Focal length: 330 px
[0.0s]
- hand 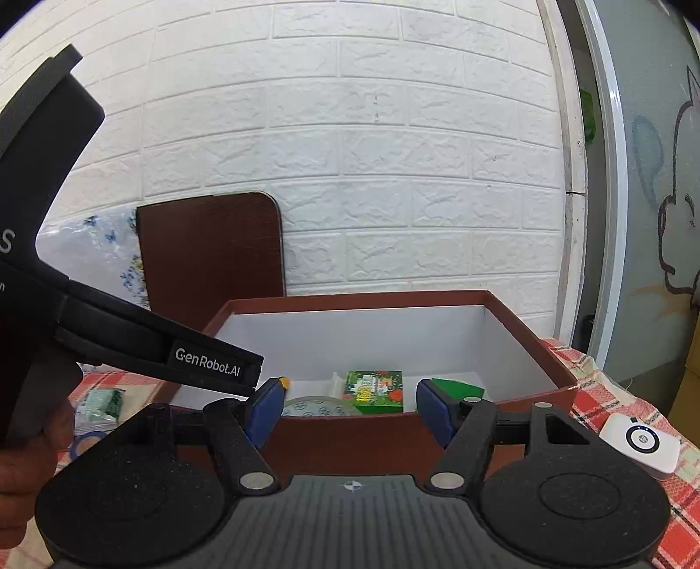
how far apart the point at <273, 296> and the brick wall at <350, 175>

Roughly 19.1 centimetres.

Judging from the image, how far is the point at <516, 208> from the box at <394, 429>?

The distance is about 43.4 centimetres.

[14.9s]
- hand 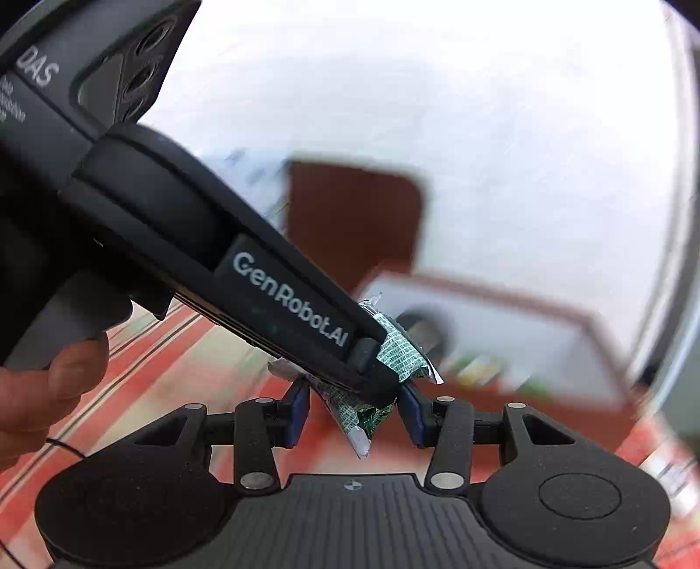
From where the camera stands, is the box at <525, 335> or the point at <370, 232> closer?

The nearer one is the box at <525, 335>.

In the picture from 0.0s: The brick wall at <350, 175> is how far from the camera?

Around 40.9 centimetres.

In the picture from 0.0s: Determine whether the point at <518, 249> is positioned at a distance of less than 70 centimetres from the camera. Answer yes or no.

yes

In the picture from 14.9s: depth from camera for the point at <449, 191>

I'd say 41.7 centimetres.

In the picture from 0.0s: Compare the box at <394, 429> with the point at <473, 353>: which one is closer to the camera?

The box at <394, 429>.

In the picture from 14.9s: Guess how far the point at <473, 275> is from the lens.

Approximately 46.4 centimetres.

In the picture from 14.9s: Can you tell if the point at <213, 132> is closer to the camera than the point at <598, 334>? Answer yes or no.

no

